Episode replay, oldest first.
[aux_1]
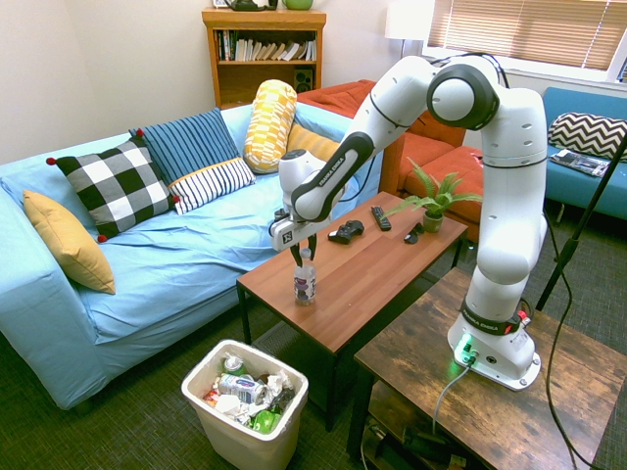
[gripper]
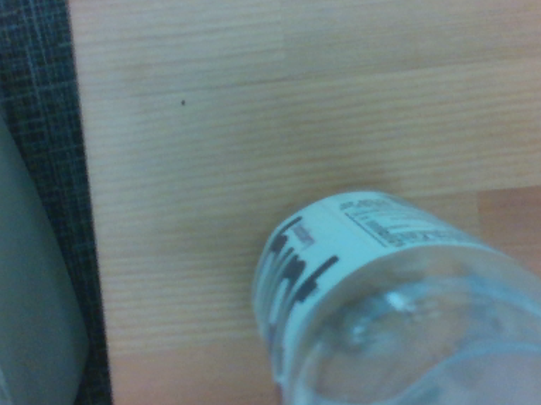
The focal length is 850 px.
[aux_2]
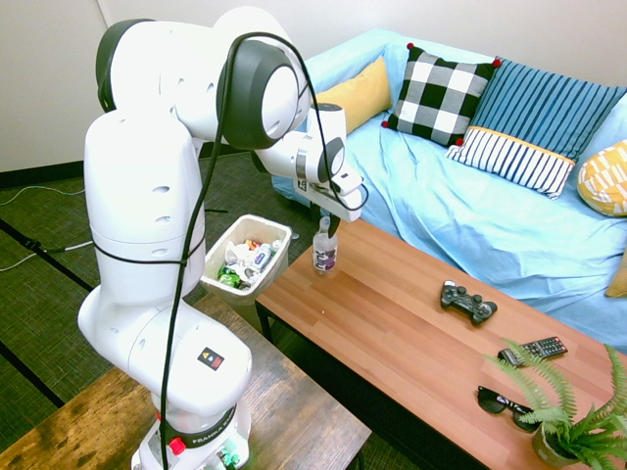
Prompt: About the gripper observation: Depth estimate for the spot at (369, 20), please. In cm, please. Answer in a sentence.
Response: The camera is separated from the spot at (369, 20) by 29.5 centimetres.

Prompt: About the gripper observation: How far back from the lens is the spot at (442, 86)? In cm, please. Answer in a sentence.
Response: The distance between the camera and the spot at (442, 86) comes out to 29.8 centimetres.

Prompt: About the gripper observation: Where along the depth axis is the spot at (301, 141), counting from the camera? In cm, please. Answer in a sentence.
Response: The depth of the spot at (301, 141) is 30.3 centimetres.

